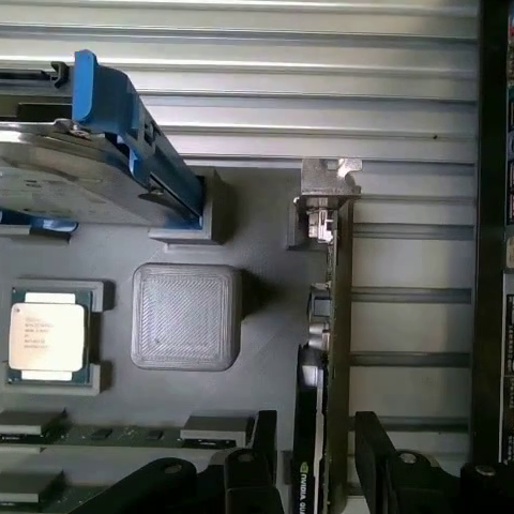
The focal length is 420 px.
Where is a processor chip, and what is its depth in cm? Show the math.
Pixel: (45, 331)
Endpoints: (10, 336), (85, 338)
Apparent span = sqrt((85 - 10)^2 + (338 - 336)^2) = 75 px
True span: about 4.2 cm
Depth = focal length * true span / apparent span = 420 * 4.2 / 75 = 23.5 cm
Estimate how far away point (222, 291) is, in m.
0.11
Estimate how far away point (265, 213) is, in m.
0.25
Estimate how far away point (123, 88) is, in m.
0.10
